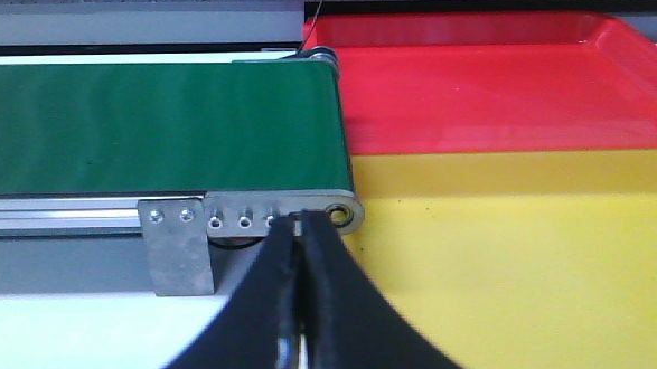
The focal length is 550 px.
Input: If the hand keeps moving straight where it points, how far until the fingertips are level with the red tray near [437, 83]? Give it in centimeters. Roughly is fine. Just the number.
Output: 40
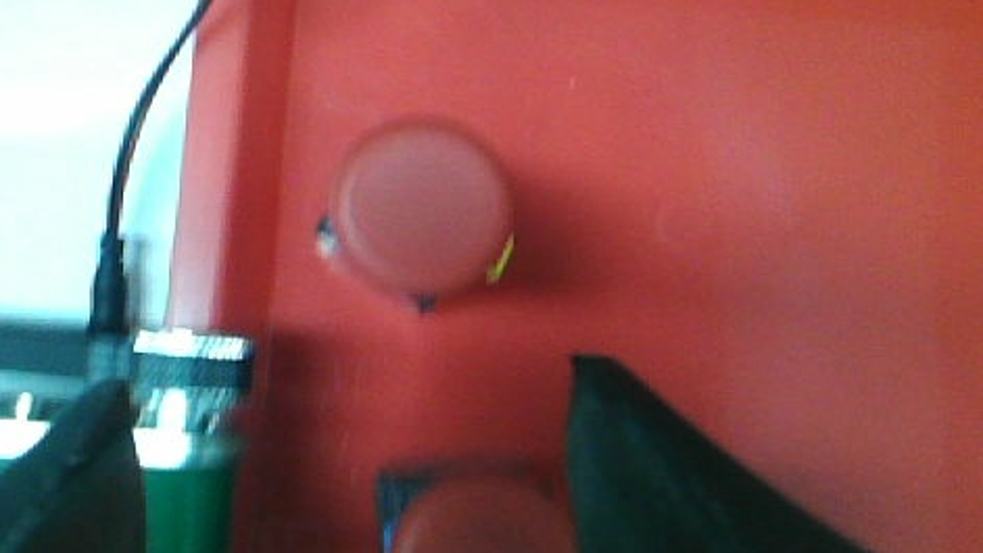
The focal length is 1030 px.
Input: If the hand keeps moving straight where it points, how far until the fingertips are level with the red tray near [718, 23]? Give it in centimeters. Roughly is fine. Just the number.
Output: 19
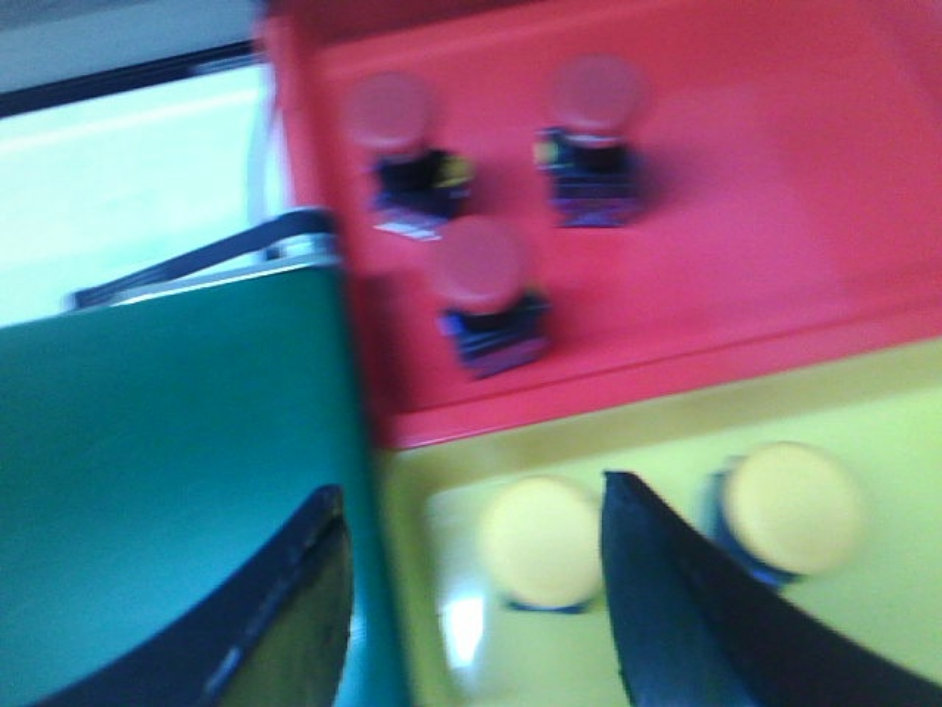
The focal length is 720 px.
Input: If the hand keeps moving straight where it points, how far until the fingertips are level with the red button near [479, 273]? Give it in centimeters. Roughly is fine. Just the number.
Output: 14
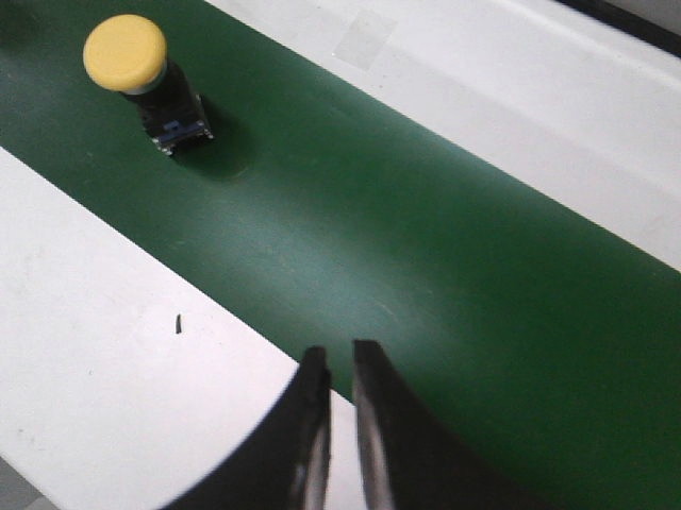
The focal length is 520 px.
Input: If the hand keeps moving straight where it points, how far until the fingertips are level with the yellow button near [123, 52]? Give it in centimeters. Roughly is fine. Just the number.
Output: 14
